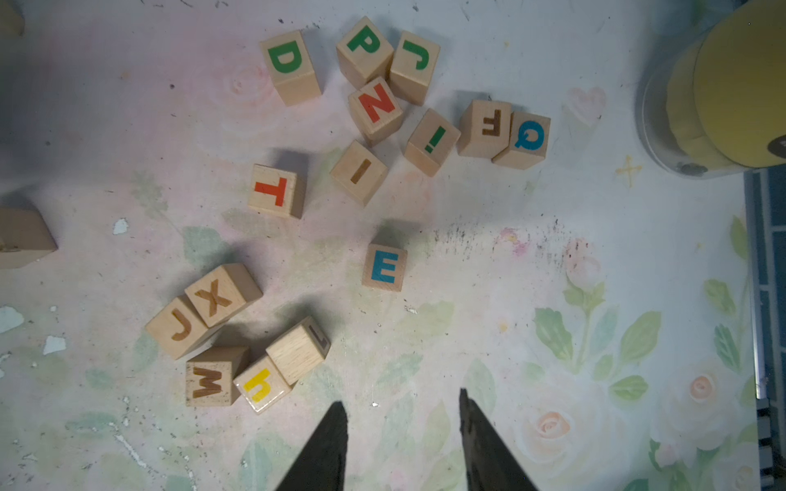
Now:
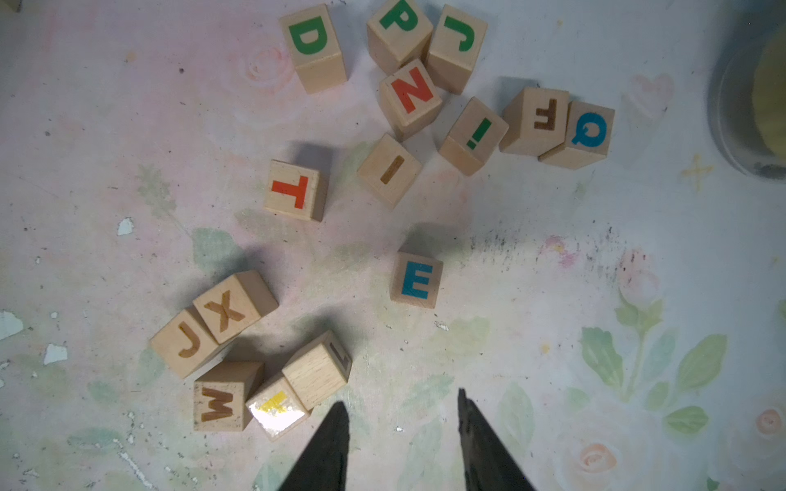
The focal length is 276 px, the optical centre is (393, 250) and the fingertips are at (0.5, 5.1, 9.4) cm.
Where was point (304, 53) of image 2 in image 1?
[281, 72]
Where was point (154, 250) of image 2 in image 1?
[147, 247]
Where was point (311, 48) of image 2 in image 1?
[287, 68]
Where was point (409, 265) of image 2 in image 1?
[377, 254]
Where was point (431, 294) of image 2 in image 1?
[398, 279]
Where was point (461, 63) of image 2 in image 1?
[419, 79]
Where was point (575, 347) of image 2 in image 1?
[530, 325]
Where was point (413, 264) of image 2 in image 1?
[381, 253]
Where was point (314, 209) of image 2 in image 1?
[292, 206]
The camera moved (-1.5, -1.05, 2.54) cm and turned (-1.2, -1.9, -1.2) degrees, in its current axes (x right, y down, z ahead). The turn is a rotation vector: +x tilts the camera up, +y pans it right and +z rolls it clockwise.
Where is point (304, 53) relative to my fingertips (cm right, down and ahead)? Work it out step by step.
Same point in image 1: (281, 72)
Lens distortion: small
Corrected for the turn = (281, 72) rotated by (1.2, 1.9, 1.2) degrees = (294, 64)
Disparity in y = 64 - 53 = 11 px
Pixels from centre = 64 - 250 = -186 px
Depth = (focal length * move down - pixels from centre * move ahead) / disparity = (276 * (-1.05) - (-186) * 2.54) / 11 = (-289.8 - (-472.44)) / 11 = 182.64 / 11 = 16.6 cm
Right of the camera ~ -5.4 cm
Down from the camera ~ -11.1 cm
From the fingertips = (right, down, depth) - fingertips = (-5.4, -11.1, 16.6) - (0.5, 5.1, 9.4) = (-5.9, -16.2, 7.2) cm
Would closing now pinch that exact spot? no
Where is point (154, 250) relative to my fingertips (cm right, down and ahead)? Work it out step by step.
Same point in image 1: (147, 247)
Lens distortion: small
Corrected for the turn = (147, 247) rotated by (1.2, 1.9, 1.2) degrees = (163, 236)
Disparity in y = 236 - 250 = -14 px
Pixels from centre = 236 - 250 = -14 px
Depth = (focal length * move down - pixels from centre * move ahead) / disparity = (276 * (-1.05) - (-14) * 2.54) / (-14) = (-289.8 - (-35.56)) / (-14) = -254.24 / (-14) = 18.2 cm
Right of the camera = (x - centre x) * depth / focal length = (154 - 393) * 18.2 / 276 = -15.8 cm
Down from the camera = (y - centre y) * depth / focal length = (250 - 250) * 18.2 / 276 = 0.0 cm
From the fingertips = (right, down, depth) - fingertips = (-15.8, 0.0, 18.2) - (0.5, 5.1, 9.4) = (-16.3, -5.1, 8.8) cm
Would closing now pinch that exact spot? no
